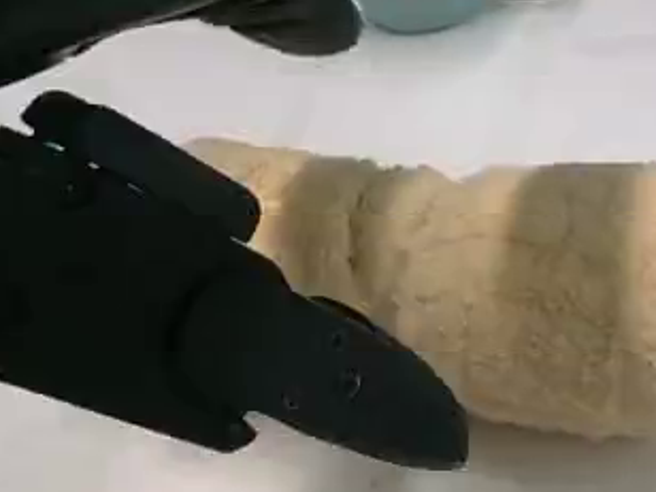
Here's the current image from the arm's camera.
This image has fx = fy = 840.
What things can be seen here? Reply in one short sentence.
There are black gripper parts, a tan cloth roll, a white surface and part of a blue-grey object.

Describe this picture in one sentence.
A black robot gripper is held over a rolled-up, tan, fuzzy cloth lying on a white surface, with another dark object and part of a blue-grey item at the top.

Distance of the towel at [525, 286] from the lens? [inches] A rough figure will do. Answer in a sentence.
The towel at [525, 286] sits about 7 inches away.

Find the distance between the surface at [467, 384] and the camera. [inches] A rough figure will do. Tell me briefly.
Depth: 8 inches.

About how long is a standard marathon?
About 42 kilometres (26 miles)

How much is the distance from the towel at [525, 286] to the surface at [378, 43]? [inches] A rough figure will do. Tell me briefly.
9 inches

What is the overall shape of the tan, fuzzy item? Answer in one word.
Cylindrical

